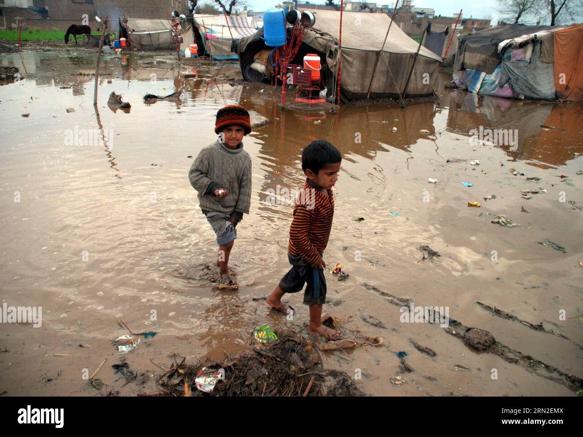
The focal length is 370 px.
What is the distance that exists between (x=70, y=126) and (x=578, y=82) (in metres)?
17.7

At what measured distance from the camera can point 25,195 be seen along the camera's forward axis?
15.3ft

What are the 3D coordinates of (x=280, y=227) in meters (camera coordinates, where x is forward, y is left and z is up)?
(4.32, 0.13, -0.11)

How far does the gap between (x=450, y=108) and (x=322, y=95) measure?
4.39 meters

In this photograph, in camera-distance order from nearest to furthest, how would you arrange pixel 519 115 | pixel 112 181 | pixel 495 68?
pixel 112 181
pixel 519 115
pixel 495 68

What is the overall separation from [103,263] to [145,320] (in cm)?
100

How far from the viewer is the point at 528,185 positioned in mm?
5887

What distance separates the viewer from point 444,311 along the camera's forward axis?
120 inches

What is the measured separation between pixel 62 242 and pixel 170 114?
6.31 meters

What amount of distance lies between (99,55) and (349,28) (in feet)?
25.5

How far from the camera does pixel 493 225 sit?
4524mm

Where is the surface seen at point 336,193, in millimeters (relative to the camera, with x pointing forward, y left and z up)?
(5221, -631, 347)

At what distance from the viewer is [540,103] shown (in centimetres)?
1456

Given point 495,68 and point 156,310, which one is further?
point 495,68

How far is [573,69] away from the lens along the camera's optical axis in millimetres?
14560

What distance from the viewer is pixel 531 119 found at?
448 inches

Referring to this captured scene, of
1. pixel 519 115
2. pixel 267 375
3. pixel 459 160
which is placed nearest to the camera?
pixel 267 375

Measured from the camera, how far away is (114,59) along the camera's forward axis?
2290cm

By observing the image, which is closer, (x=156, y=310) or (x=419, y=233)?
(x=156, y=310)

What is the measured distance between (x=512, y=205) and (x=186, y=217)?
435 centimetres

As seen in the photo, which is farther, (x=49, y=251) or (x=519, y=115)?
(x=519, y=115)

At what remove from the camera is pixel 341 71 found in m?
11.3

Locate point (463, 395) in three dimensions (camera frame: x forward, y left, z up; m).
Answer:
(2.28, -1.05, -1.08)
